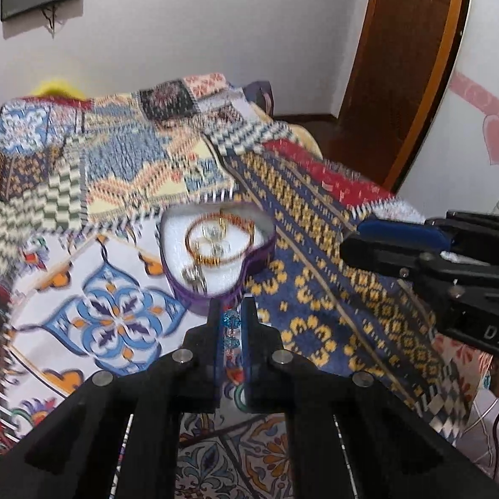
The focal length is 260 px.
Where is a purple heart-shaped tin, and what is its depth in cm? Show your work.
Location: (258, 259)
Edge pixels: (161, 260), (270, 255)
Size in pixels = √((270 − 161)² + (260 − 255)²) = 109 px
True size ≈ 8.9 cm
Depth = focal length × true size / size in pixels = 260 × 8.9 / 109 = 21.2 cm
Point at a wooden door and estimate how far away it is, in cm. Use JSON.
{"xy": [402, 65], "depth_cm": 119.5}
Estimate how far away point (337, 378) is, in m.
0.068
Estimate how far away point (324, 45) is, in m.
1.431
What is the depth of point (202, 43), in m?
1.126
